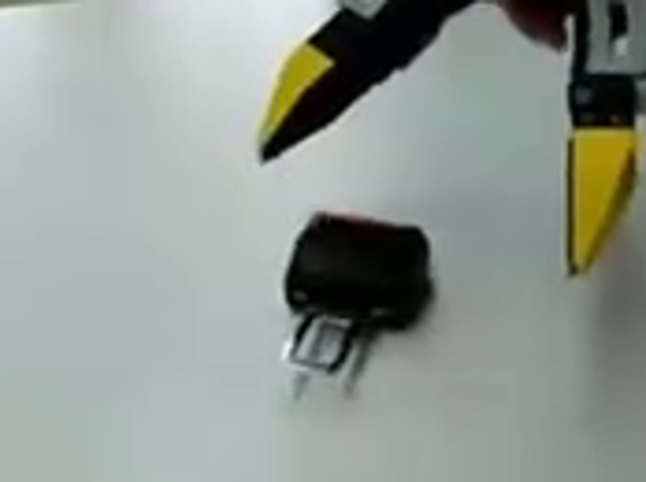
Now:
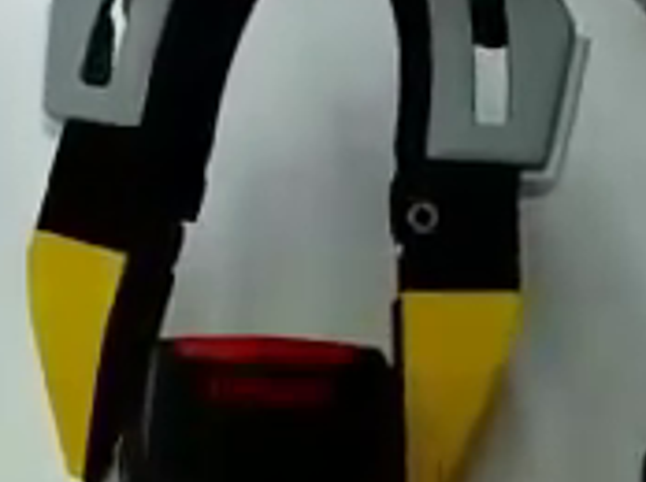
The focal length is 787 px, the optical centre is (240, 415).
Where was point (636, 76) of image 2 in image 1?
out of view
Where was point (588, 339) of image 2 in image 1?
out of view
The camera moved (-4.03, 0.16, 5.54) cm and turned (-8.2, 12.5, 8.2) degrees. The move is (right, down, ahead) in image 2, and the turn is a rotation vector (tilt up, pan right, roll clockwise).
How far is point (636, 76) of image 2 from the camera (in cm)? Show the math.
Match in image 1: out of view, so can't triangulate
Depth by eye ≈ 28.0 cm
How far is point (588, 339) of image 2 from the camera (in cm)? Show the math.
Match in image 1: out of view, so can't triangulate
Depth by eye ≈ 19.0 cm
